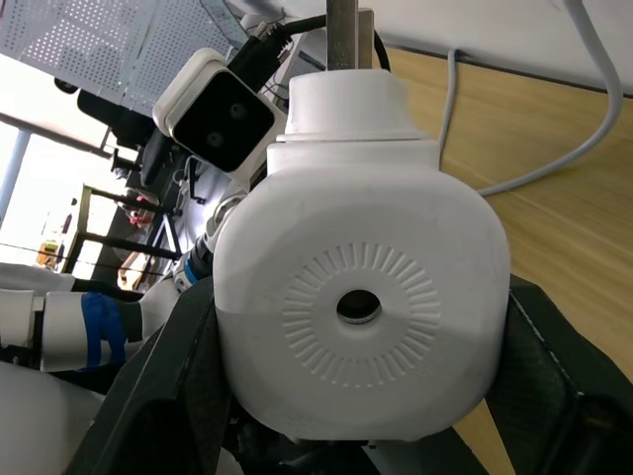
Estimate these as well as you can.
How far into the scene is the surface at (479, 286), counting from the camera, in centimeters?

That's 7.0 cm.

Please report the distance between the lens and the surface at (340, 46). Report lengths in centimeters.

Somewhere near 8.4 cm.

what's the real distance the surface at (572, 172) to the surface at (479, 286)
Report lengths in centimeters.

My estimate is 30.7 cm.

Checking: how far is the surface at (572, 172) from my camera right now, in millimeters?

Looks like 310 mm.

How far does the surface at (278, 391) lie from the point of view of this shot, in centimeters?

Close to 7.7 cm.

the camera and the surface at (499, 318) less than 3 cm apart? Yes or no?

No

